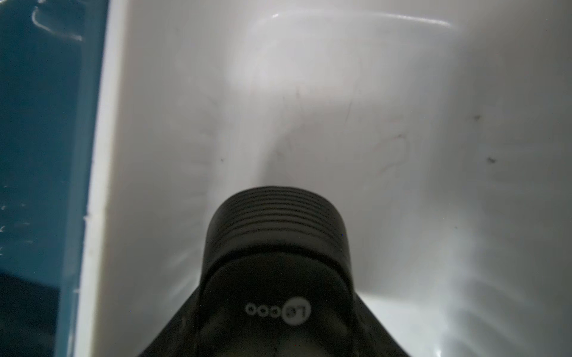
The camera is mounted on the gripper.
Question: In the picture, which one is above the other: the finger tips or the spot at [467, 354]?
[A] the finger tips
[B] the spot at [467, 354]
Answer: A

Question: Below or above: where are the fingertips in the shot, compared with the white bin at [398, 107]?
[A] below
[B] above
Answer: A

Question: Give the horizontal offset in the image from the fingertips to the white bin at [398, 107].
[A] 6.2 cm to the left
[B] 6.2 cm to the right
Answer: B

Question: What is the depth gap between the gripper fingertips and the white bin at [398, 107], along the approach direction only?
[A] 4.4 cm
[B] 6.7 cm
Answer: A

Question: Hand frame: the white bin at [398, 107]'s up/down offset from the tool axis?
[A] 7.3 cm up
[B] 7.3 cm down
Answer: A

